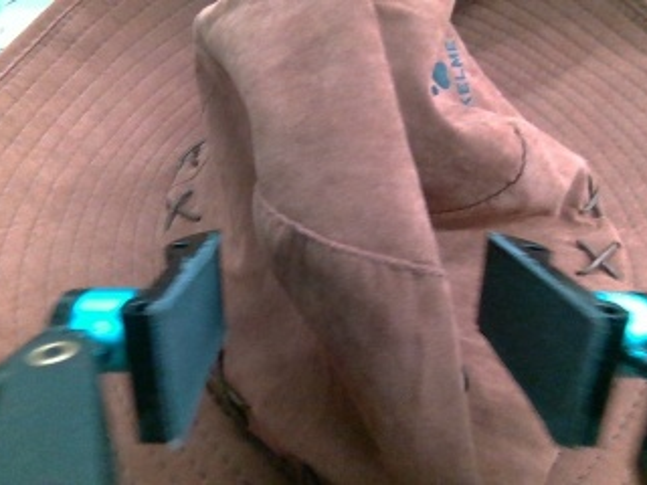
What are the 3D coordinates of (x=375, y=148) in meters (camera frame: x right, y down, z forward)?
(0.009, -0.017, 0.078)

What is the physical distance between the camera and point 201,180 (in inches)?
7.00

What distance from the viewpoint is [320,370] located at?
0.336 feet

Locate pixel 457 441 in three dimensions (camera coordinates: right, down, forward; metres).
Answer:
(0.022, 0.033, 0.073)

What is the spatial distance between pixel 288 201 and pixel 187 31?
0.597 feet

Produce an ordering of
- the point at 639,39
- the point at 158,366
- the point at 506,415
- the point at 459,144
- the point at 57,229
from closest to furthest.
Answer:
1. the point at 158,366
2. the point at 506,415
3. the point at 459,144
4. the point at 57,229
5. the point at 639,39

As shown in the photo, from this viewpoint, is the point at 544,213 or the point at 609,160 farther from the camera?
the point at 609,160

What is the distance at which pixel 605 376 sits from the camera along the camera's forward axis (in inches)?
2.77

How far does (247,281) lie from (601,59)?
8.84 inches

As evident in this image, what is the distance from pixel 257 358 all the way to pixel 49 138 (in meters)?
0.141

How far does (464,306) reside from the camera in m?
0.131

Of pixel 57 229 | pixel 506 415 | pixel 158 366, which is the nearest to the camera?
pixel 158 366

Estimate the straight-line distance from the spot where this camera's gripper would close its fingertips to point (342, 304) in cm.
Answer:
3.8

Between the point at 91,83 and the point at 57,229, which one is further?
the point at 91,83

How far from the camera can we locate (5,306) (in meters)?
0.141

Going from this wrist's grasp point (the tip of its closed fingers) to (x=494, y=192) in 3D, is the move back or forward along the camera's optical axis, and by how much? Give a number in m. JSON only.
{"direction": "forward", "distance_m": 0.028}

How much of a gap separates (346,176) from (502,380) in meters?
0.057

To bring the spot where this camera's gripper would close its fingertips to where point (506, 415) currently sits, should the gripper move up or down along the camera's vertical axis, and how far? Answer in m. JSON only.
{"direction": "down", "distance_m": 0.032}

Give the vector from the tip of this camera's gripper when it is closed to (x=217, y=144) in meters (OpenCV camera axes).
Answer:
(-0.039, -0.038, 0.021)

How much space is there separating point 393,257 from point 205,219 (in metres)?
0.108

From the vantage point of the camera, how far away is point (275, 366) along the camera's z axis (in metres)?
0.112

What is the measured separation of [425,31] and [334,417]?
0.105 meters

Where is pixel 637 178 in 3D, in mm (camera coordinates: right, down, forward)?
(140, -29, 199)

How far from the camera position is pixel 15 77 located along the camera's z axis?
183 mm

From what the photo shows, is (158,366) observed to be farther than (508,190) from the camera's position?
No

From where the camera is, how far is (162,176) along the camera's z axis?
0.633ft

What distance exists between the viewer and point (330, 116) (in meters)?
0.080
